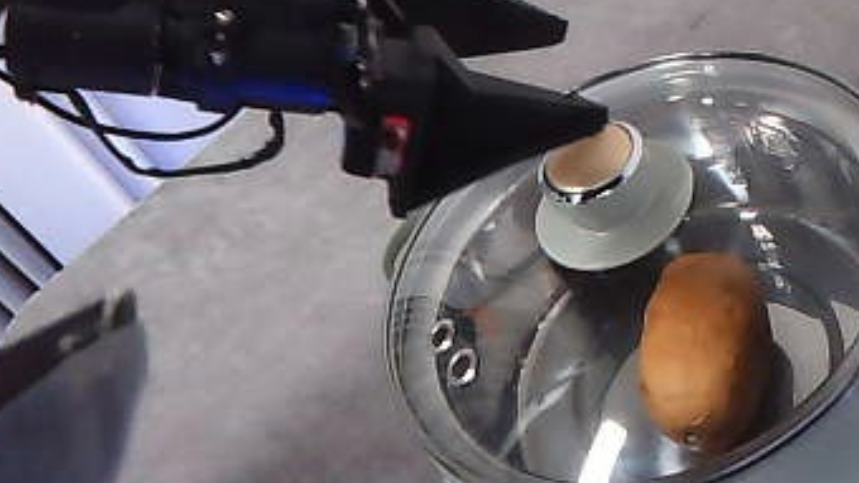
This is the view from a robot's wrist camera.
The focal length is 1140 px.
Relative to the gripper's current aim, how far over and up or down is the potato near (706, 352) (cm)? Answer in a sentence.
The offset is 6.6 centimetres to the right and 19.5 centimetres down.
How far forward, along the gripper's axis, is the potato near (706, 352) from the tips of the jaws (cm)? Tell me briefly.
About 28.7 centimetres along the axis.
